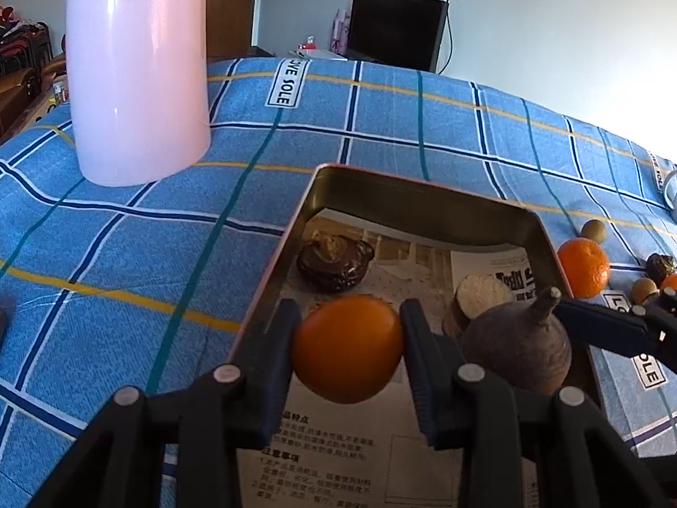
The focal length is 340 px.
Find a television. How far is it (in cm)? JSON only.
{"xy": [395, 28], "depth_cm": 157.8}
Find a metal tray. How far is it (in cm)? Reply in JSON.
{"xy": [540, 232], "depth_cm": 18.8}
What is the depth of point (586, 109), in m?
1.044
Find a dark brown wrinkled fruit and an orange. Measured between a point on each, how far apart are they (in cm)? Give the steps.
Dark brown wrinkled fruit: pixel (335, 262), depth ≈ 17.5 cm
Orange: pixel (348, 347), depth ≈ 9.2 cm
Gap in the image plane ≈ 1.6 cm
Depth gap = 17.5 − 9.2 = 8.3 cm
Straight-line distance = √(gap in the image plane² + depth gap²) = √(1.6² + 8.3²) = 8.5 cm
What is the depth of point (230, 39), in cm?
359.8
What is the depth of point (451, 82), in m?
0.396
